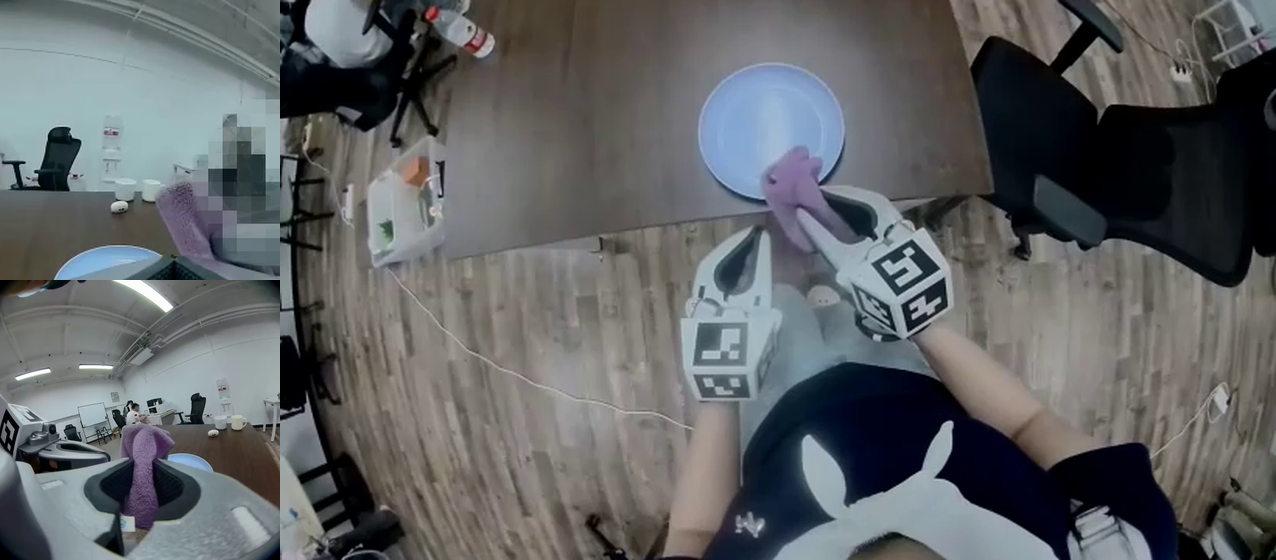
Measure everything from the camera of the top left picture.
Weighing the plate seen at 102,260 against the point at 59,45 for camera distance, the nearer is the plate seen at 102,260.
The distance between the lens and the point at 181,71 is 3.45 m.
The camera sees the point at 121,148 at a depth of 2.90 m.
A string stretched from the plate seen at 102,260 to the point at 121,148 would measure 2.54 m.
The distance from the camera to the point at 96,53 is 2.95 m.
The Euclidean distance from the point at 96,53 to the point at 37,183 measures 2.19 m.
